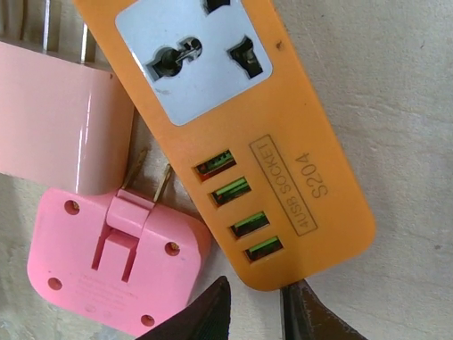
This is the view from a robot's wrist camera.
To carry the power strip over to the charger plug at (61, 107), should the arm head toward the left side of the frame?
yes

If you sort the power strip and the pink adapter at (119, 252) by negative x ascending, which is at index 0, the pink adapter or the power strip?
the power strip

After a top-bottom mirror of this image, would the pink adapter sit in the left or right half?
left

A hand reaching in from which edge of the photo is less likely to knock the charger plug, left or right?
right

